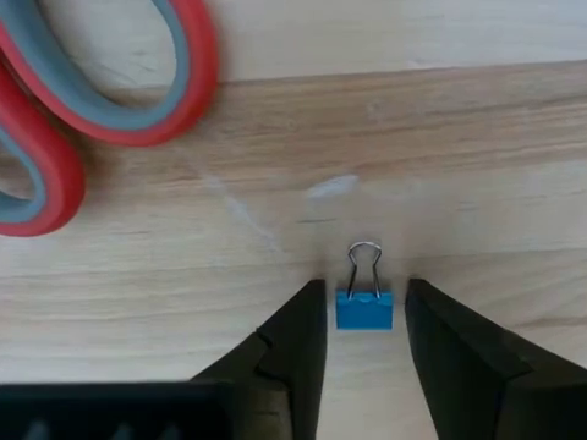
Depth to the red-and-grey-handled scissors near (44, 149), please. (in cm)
8.5
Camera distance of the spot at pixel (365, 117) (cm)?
8.6
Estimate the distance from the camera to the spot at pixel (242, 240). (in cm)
10.2
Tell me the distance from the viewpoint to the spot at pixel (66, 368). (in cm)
12.5
